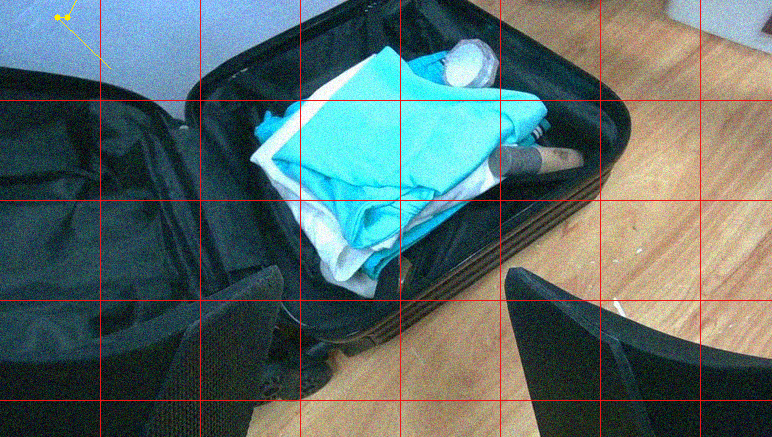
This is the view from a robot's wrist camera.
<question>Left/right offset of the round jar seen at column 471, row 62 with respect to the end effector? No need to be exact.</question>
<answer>89mm right.</answer>
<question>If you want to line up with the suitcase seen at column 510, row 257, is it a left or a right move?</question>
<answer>Right.</answer>
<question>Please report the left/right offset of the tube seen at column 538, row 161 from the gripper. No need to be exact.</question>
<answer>142mm right.</answer>
